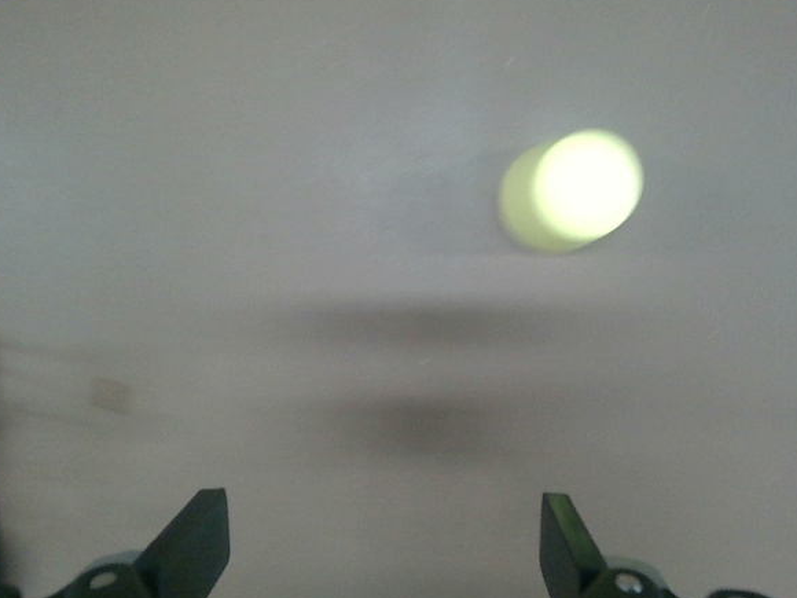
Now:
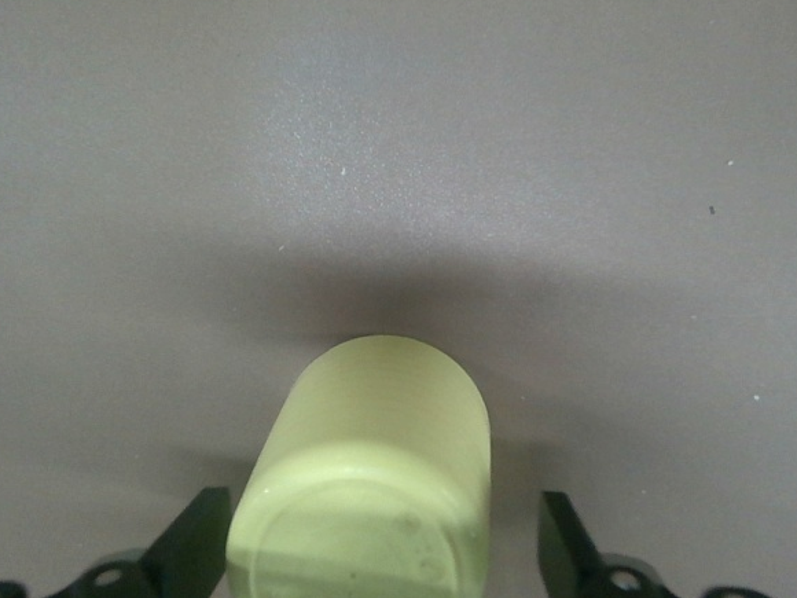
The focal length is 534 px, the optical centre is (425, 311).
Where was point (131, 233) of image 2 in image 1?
[408, 118]
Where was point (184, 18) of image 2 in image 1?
[417, 4]
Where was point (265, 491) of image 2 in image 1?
[544, 161]
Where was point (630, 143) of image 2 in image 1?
[650, 13]
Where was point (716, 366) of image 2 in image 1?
[720, 118]
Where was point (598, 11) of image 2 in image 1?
out of view
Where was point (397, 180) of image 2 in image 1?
[537, 60]
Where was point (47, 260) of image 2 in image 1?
[368, 142]
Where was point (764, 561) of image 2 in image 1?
[771, 220]
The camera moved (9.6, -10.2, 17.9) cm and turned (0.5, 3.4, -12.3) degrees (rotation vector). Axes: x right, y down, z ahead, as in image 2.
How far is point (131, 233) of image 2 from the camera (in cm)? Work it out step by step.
In image 1: (408, 118)
Lens distortion: small
With the camera's turn undone = (408, 118) rotated by (-0.5, -3.4, 12.3) degrees = (418, 120)
Disparity in x = 418 - 131 = 287 px
Pixels from centre = 418 - 425 = -7 px
Depth = (focal length * move right - pixels from centre * move ahead) / disparity = (534 * 9.6 - (-7) * 17.9) / 287 = (5126.4 - (-125.3)) / 287 = 5251.7 / 287 = 18.3 cm
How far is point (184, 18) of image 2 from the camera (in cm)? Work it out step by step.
In image 1: (417, 4)
Lens distortion: small
With the camera's turn undone = (417, 4) rotated by (-0.5, -3.4, 12.3) degrees = (450, 12)
Disparity in x = 450 - 184 = 266 px
Pixels from centre = 450 - 425 = 25 px
Depth = (focal length * move right - pixels from centre * move ahead) / disparity = (534 * 9.6 - 25 * 17.9) / 266 = (5126.4 - 447.5) / 266 = 4678.9 / 266 = 17.6 cm
